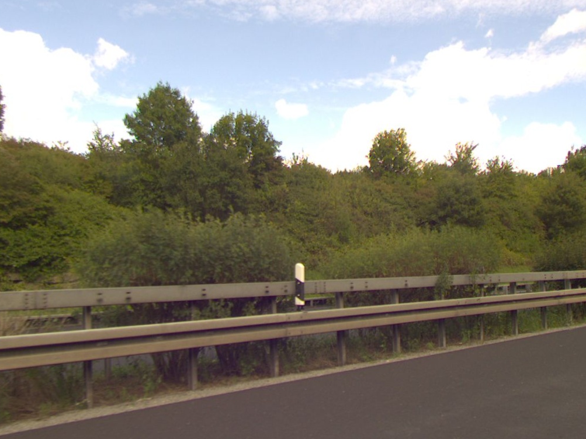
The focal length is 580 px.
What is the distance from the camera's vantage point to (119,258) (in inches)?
266

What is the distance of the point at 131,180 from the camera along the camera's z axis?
123 feet

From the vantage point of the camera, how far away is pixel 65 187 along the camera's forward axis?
118 feet

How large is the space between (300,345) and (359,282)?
2.12 meters

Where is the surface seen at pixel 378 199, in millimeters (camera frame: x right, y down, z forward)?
(6948, -1555, 47166)

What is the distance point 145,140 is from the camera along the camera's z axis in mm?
38861

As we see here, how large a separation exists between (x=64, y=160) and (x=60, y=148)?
2.49 meters

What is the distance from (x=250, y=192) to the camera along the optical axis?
4305 cm

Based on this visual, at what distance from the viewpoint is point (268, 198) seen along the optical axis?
42.4 meters

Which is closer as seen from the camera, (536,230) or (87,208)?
(87,208)

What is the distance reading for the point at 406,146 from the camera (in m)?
54.8

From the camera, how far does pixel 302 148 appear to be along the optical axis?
198 ft

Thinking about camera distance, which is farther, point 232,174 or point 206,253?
point 232,174

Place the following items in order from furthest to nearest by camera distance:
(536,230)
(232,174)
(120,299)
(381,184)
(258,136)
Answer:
(536,230), (381,184), (258,136), (232,174), (120,299)

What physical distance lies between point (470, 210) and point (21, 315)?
145 feet

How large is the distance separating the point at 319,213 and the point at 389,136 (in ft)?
45.2

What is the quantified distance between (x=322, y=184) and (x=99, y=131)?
1706cm

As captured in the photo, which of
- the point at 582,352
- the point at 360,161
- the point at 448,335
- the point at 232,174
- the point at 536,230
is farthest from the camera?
the point at 536,230

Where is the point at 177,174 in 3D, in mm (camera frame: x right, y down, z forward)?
(-6829, -2536, 34254)

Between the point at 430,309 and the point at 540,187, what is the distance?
67.6m

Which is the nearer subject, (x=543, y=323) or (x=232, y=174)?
(x=543, y=323)

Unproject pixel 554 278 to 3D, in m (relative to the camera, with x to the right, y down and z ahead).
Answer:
(7.14, 1.56, 15.91)

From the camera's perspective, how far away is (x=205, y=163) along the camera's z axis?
34.8 m
